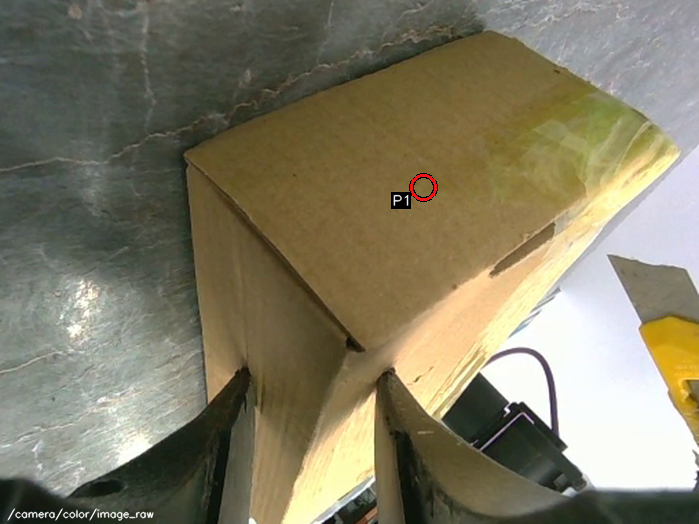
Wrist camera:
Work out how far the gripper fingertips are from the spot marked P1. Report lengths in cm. The separation between the fingertips and the spot marked P1 measures 7.0 cm.
